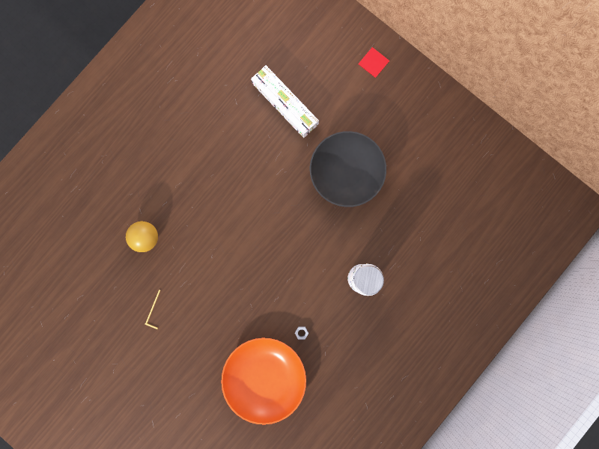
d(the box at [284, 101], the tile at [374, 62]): 226 millimeters.
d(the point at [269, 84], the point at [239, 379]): 645 millimeters.
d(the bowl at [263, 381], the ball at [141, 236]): 403 millimeters.
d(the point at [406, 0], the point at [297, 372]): 799 millimeters.
